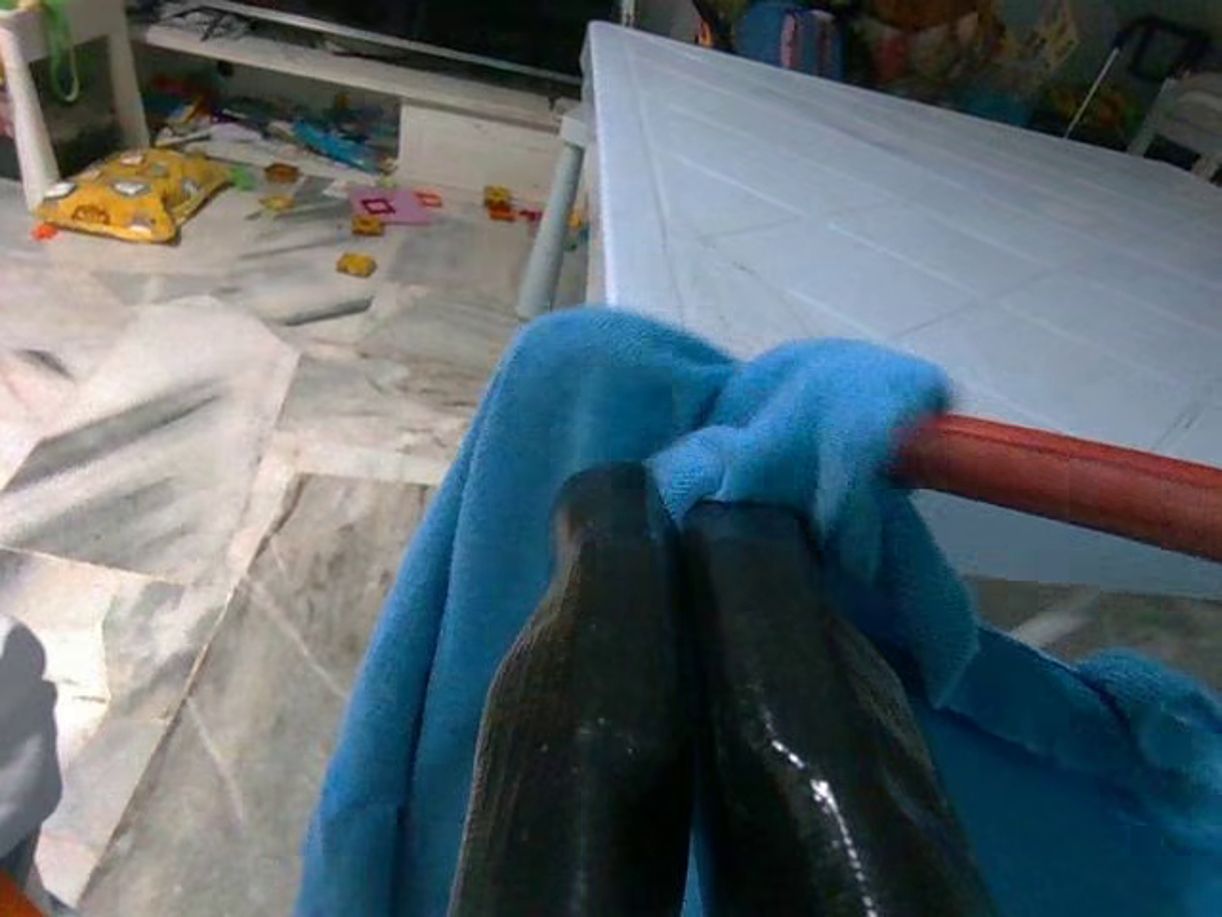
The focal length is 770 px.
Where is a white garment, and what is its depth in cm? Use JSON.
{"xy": [31, 784], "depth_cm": 26.2}
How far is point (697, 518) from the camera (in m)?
0.084
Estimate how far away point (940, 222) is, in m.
0.550
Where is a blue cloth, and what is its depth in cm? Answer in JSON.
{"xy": [1079, 772], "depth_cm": 11.9}
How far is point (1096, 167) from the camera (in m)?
0.881
